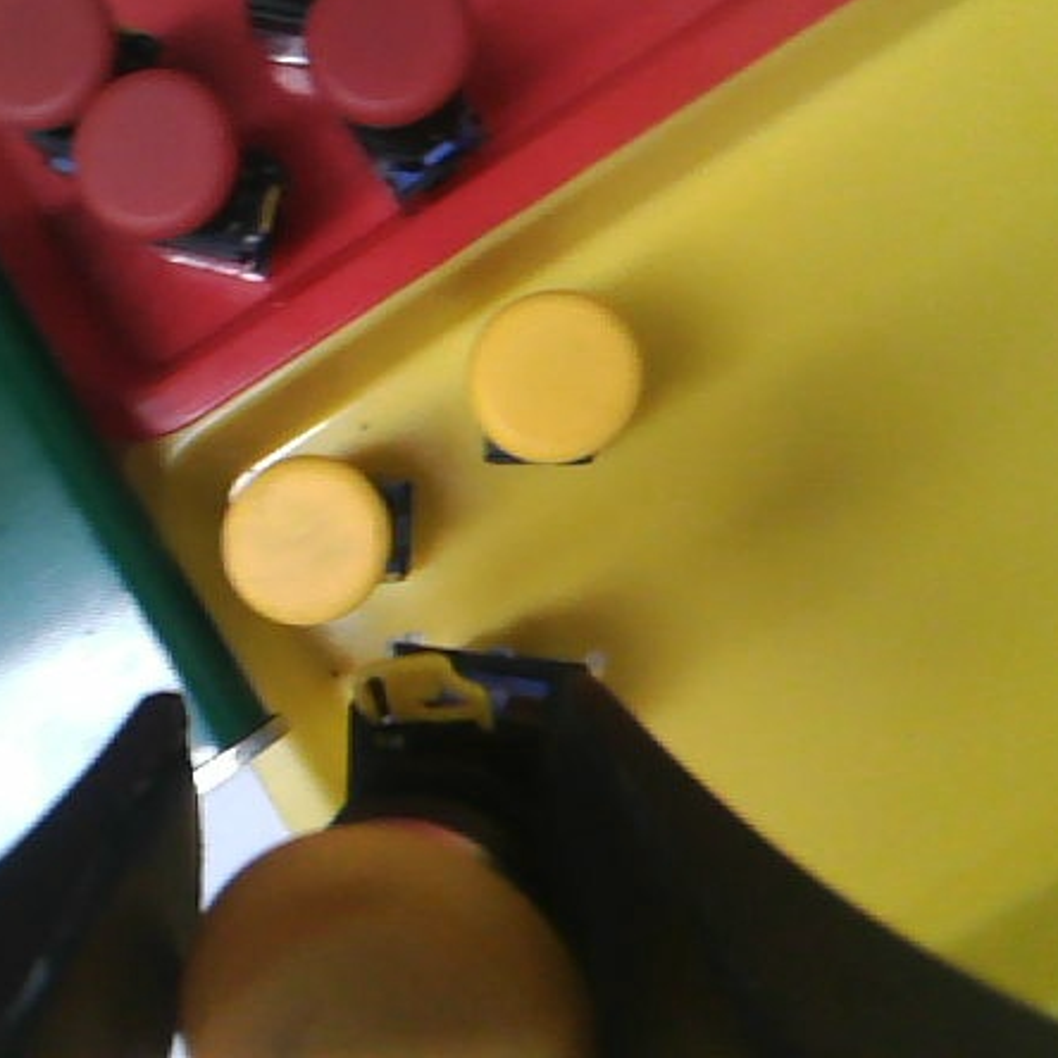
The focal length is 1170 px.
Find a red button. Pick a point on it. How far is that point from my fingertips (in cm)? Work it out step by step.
Where the fingertips would meet: pixel (389, 780), depth ≈ 11.7 cm
Red button: pixel (391, 34), depth ≈ 26.2 cm
Ahead = object depth − fingertip depth = 26.2 − 11.7 = 14.5 cm
Right of the fingertips ≈ 0.4 cm
Down from the fingertips ≈ -12.6 cm
Distance = √(ahead² + right² + down²) = √(14.5² + 0.4² + (-12.6)²) = 19.2 cm
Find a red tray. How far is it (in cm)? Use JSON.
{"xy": [608, 15], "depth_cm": 33.2}
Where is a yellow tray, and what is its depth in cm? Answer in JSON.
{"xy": [839, 563], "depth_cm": 32.3}
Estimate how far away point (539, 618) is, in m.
0.330
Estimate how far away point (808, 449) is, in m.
0.325
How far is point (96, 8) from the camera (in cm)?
26.9
